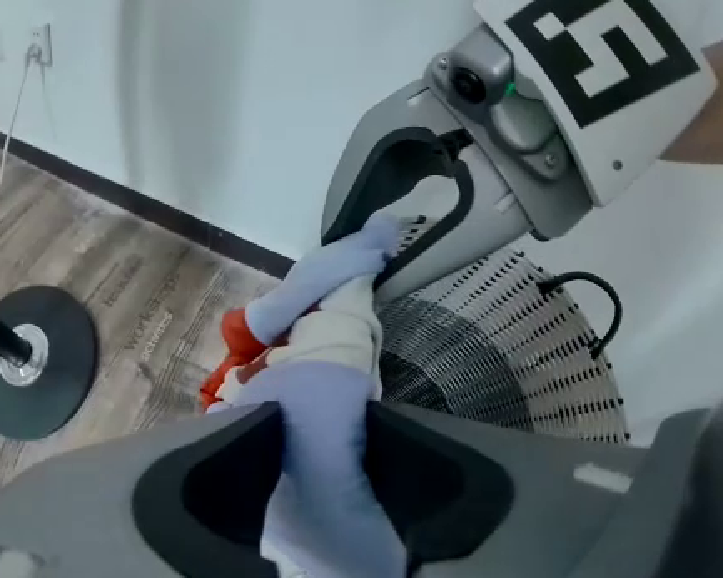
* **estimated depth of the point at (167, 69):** 23 centimeters
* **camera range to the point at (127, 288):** 38 centimeters
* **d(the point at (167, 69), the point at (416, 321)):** 56 centimeters
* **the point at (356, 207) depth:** 15 centimeters
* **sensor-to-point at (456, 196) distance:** 37 centimeters
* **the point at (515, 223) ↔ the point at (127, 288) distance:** 61 centimeters
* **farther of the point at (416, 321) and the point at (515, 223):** the point at (416, 321)
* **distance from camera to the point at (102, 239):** 38 centimeters
